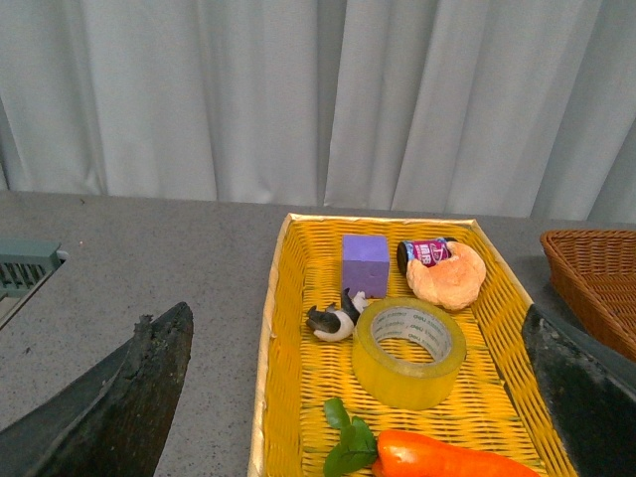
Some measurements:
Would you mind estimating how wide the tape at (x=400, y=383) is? 10.3 centimeters
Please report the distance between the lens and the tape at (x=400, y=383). 36.3 centimeters
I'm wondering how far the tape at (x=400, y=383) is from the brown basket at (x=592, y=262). 40.0 centimeters
